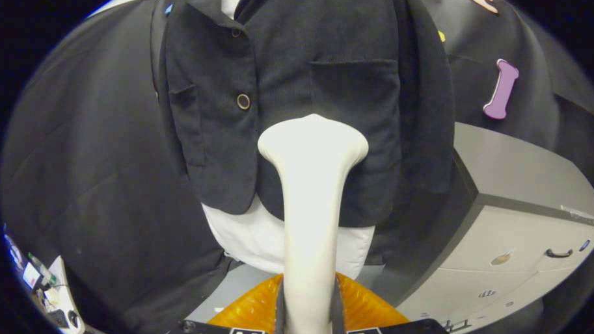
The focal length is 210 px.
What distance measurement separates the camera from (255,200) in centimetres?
30.1

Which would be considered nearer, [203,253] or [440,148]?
[440,148]

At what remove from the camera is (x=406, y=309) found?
30.3cm

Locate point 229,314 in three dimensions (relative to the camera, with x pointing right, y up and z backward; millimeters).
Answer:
(-34, -78, -70)

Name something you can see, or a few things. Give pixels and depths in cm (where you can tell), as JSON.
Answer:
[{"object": "round metal snap", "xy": [243, 101], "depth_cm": 24.6}, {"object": "grey cabinet", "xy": [514, 234]}, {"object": "black cloth wall", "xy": [84, 182]}, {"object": "dark jacket", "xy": [306, 73], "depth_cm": 20.7}, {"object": "garment steamer", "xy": [310, 215], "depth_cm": 12.5}, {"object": "white garment", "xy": [254, 234], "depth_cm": 32.5}]

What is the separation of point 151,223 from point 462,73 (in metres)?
1.523

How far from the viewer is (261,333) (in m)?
0.054

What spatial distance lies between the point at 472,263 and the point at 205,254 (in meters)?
1.442

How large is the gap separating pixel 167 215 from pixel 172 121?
2.766 feet

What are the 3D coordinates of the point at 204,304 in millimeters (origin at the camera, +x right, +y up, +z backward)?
(-618, -962, -944)

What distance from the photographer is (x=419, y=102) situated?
21.5cm

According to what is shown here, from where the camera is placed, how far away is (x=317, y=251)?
0.370 ft

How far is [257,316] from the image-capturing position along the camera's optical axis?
0.235 ft

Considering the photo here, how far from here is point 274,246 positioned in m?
0.320

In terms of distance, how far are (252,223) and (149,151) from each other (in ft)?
2.634

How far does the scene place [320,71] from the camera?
199 millimetres

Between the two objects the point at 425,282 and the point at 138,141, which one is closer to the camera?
the point at 425,282

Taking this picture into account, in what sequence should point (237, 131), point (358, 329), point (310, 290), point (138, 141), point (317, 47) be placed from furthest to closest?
point (138, 141) > point (237, 131) > point (317, 47) > point (310, 290) > point (358, 329)
